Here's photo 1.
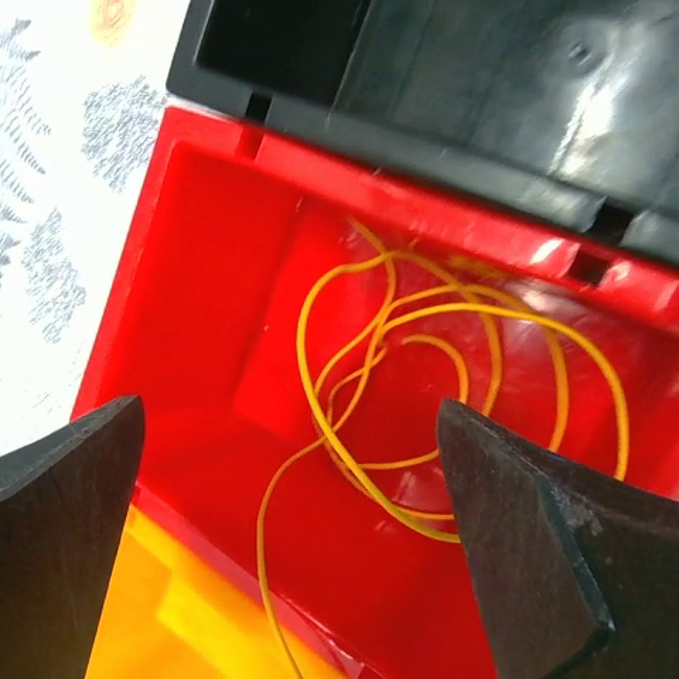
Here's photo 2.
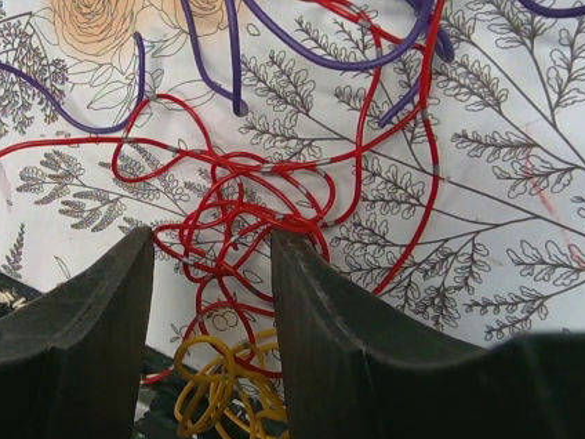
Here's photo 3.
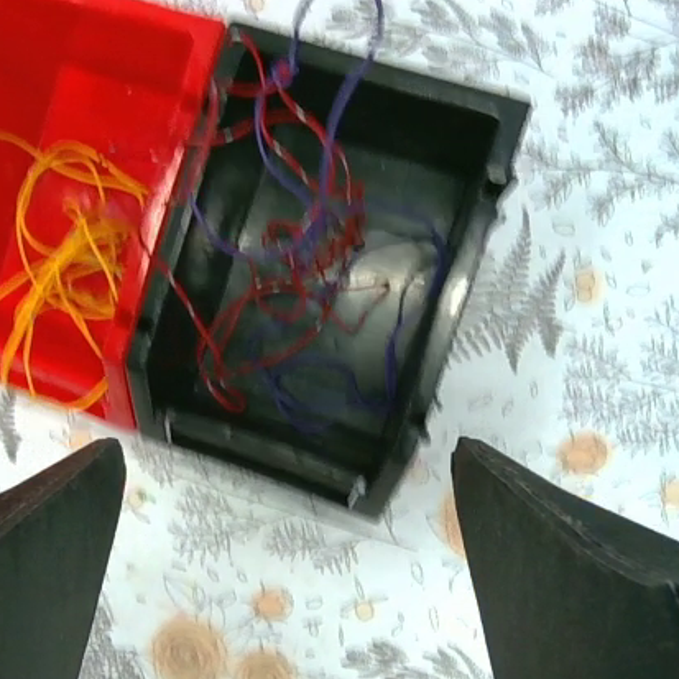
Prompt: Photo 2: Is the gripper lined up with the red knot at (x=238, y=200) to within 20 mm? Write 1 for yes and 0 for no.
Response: 1

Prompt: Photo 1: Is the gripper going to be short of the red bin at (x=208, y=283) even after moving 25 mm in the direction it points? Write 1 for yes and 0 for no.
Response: 1

